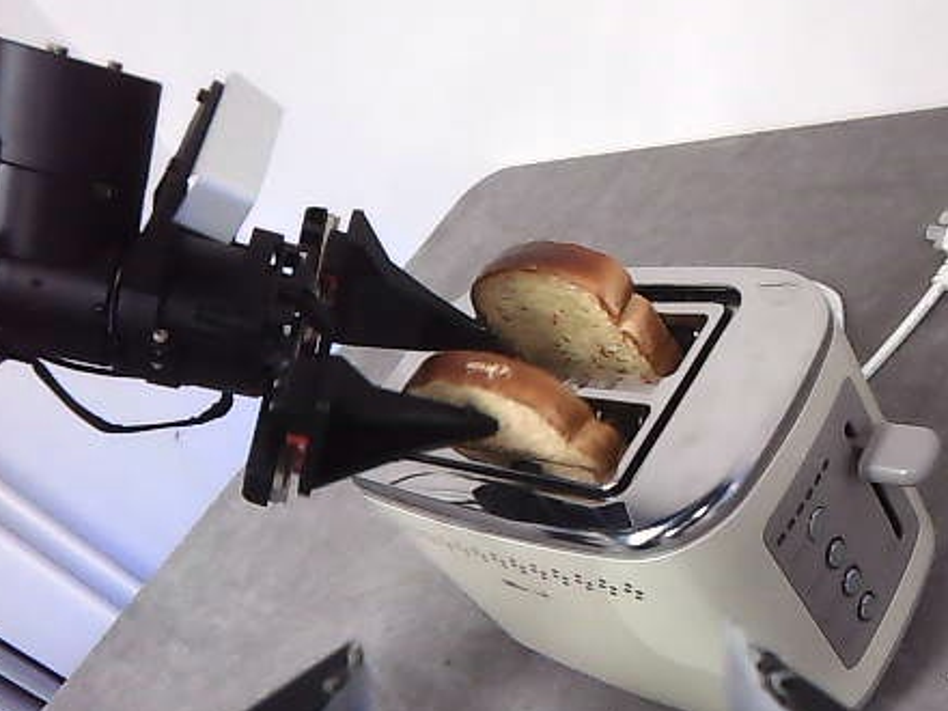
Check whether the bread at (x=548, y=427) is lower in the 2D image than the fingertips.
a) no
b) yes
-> a
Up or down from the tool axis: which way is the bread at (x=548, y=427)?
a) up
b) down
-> b
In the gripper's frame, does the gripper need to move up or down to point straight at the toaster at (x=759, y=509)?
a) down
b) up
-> a
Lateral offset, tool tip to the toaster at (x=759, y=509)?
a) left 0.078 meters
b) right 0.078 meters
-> b
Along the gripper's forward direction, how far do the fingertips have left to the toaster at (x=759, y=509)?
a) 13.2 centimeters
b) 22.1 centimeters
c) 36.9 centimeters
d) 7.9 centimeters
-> b
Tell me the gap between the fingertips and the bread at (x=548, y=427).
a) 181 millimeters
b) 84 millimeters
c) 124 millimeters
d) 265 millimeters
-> d
